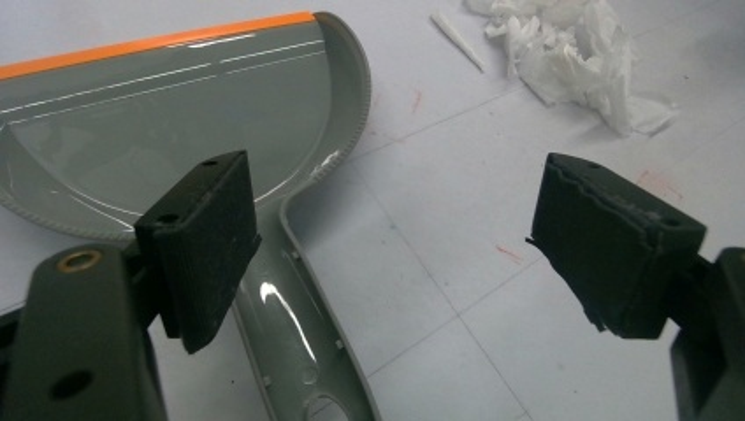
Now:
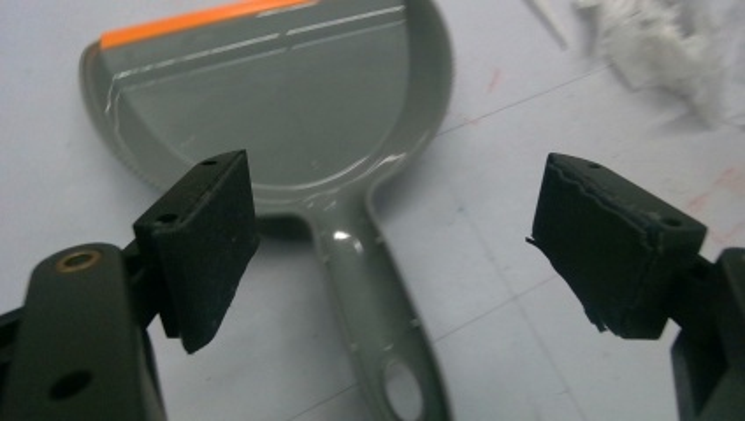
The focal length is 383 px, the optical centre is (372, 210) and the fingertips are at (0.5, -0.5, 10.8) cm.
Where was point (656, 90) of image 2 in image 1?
[568, 105]
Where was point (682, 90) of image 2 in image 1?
[591, 104]
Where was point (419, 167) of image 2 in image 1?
[344, 186]
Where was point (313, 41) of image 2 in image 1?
[239, 68]
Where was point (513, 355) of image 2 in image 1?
[462, 378]
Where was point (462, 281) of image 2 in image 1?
[399, 301]
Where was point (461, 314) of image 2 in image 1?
[402, 338]
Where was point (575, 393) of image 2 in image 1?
[533, 414]
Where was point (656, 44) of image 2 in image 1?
[560, 63]
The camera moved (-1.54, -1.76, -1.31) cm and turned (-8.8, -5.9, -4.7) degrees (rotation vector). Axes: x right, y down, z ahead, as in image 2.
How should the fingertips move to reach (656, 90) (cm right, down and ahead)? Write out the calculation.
In image 1: (568, 105)
Lens distortion: small
Corrected for the turn = (568, 105) rotated by (8.8, 5.9, 4.7) degrees = (645, 50)
Parallax in y = 50 − 90 = -40 px
Pixels from centre = 50 − 210 = -160 px
Depth = (focal length × move down − pixels from centre × move ahead) / parallax = (383 × (-1.76) − (-160) × (-1.31)) / (-40) = (-674.08 − 209.6) / (-40) = -883.68 / (-40) = 22.1 cm
Right of the camera ≈ 16.6 cm
Down from the camera ≈ -7.1 cm
From the fingertips = (right, down, depth) − fingertips = (16.6, -7.1, 22.1) − (0.5, -0.5, 10.8) = (16.1, -6.6, 11.3) cm
Would the fingertips close on that exact spot? no
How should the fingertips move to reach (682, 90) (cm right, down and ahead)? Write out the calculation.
In image 1: (591, 104)
Lens distortion: small
Corrected for the turn = (591, 104) rotated by (8.8, 5.9, 4.7) degrees = (673, 50)
Parallax in y = 50 − 90 = -40 px
Pixels from centre = 50 − 210 = -160 px
Depth = (focal length × move down − pixels from centre × move ahead) / parallax = (383 × (-1.76) − (-160) × (-1.31)) / (-40) = (-674.08 − 209.6) / (-40) = -883.68 / (-40) = 22.1 cm
Right of the camera ≈ 18.1 cm
Down from the camera ≈ -7.1 cm
From the fingertips = (right, down, depth) − fingertips = (18.1, -7.1, 22.1) − (0.5, -0.5, 10.8) = (17.6, -6.6, 11.3) cm
Would the fingertips close on that exact spot? no
